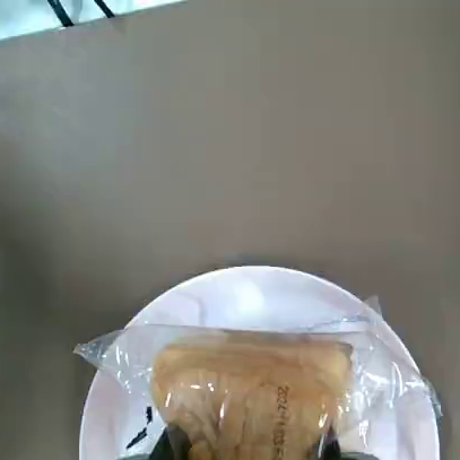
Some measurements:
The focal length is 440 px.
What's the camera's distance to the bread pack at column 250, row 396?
about 5.9 in
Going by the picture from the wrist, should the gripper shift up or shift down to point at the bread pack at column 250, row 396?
up
